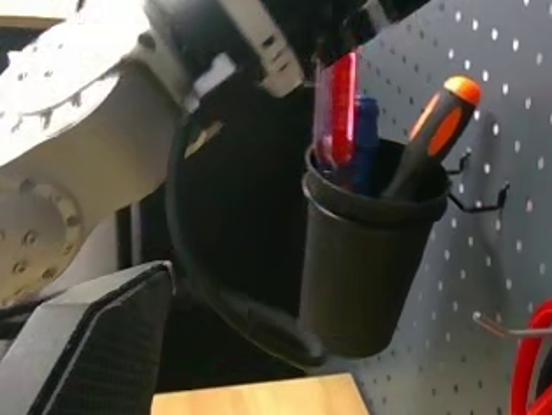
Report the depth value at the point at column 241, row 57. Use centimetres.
24.1cm
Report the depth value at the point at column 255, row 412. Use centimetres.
58.2cm
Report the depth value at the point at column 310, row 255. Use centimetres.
39.7cm
